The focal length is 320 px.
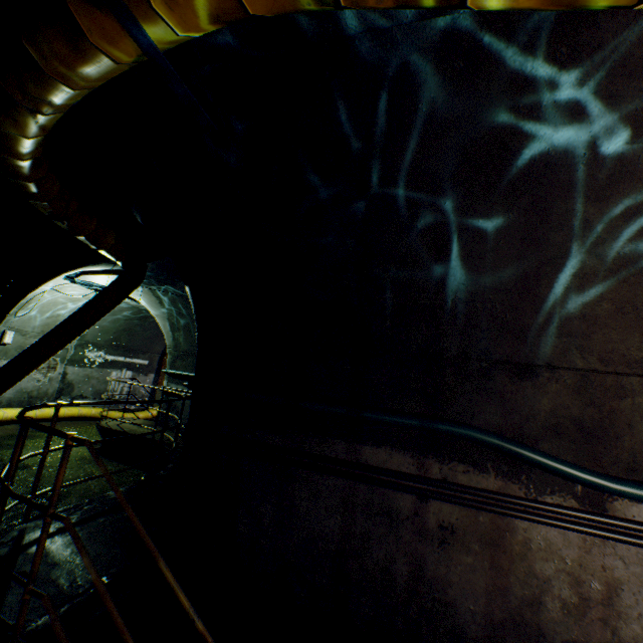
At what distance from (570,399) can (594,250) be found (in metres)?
1.19

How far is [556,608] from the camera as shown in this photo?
7.93 feet

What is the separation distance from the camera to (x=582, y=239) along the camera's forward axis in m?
2.39

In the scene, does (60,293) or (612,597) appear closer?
(612,597)

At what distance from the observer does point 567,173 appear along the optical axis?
2.19 metres

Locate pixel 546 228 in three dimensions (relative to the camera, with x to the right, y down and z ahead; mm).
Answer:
(1692, -700, 2422)

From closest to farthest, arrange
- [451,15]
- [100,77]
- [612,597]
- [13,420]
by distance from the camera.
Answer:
1. [451,15]
2. [100,77]
3. [612,597]
4. [13,420]

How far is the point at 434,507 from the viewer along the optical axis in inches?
109

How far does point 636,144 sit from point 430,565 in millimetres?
3391

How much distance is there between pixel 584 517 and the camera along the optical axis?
2.42 m

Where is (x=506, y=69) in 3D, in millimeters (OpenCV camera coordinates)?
(1084, -1472, 1880)

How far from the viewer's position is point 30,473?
7254mm

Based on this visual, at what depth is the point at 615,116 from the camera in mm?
1929

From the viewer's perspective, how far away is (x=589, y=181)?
219cm

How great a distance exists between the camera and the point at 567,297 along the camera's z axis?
2.56 m

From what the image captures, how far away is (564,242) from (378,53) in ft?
6.14

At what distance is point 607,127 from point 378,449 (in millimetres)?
2878

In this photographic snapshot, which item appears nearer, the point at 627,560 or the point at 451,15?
the point at 451,15

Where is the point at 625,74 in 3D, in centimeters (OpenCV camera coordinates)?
(168, -137, 178)

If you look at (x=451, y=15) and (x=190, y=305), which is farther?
(x=190, y=305)

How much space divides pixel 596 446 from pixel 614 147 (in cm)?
217

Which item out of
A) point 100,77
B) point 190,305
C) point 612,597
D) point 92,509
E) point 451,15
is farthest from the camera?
point 190,305

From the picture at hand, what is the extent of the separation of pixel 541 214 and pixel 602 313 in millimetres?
938
